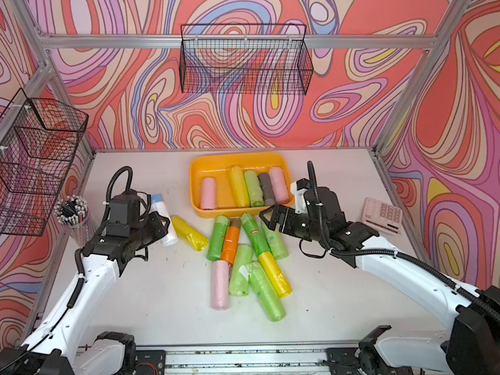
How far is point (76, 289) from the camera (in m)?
0.478
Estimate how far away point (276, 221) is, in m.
0.738
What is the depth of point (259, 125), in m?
1.183
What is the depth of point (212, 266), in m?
0.909
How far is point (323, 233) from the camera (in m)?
0.619
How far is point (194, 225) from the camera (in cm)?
100.7
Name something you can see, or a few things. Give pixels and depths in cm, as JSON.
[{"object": "orange trash bag roll", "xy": [228, 254], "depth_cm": 91.9}, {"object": "large green trash bag roll", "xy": [270, 302], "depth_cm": 81.4}, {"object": "pink trash bag roll", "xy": [220, 270], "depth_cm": 86.8}, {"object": "green roll beside orange", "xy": [219, 234], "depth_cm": 94.8}]
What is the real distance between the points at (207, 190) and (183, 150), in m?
0.273
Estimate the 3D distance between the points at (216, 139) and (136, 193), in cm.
53.5
